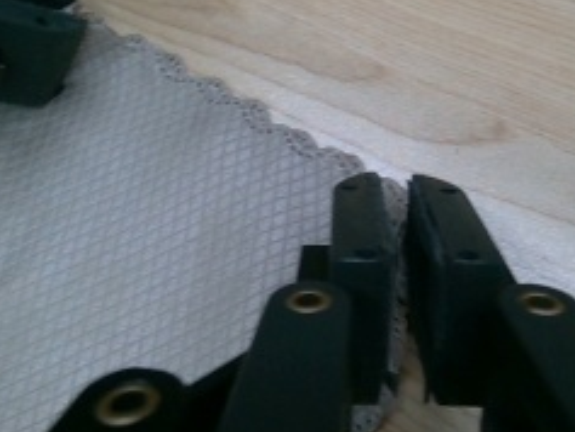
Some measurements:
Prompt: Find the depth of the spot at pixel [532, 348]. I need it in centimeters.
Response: roughly 5.8 cm

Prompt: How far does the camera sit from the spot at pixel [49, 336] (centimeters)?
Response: roughly 10.1 cm

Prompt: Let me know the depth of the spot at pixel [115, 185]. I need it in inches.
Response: roughly 4.4 in

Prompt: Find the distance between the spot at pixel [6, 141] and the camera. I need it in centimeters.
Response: roughly 12.4 cm

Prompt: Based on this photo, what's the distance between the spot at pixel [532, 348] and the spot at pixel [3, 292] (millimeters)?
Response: roughly 94 mm

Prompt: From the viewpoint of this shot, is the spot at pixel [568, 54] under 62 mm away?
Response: no

